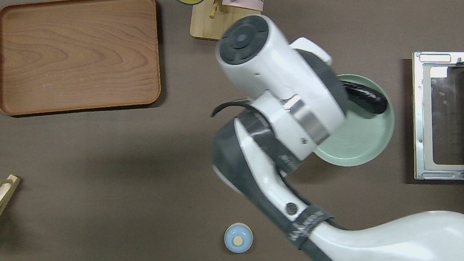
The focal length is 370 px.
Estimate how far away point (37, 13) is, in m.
0.88
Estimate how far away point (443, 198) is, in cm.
84.1
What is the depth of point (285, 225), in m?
0.39
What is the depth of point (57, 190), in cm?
83.6
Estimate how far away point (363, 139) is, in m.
0.75
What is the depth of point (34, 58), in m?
0.86
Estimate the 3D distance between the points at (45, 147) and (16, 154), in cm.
6.8
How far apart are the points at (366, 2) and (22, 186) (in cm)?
91.0
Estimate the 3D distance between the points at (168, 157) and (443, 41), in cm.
70.4
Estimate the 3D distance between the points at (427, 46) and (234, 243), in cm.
63.9
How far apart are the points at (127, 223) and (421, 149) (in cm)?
68.1
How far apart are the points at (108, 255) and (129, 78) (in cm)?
40.2
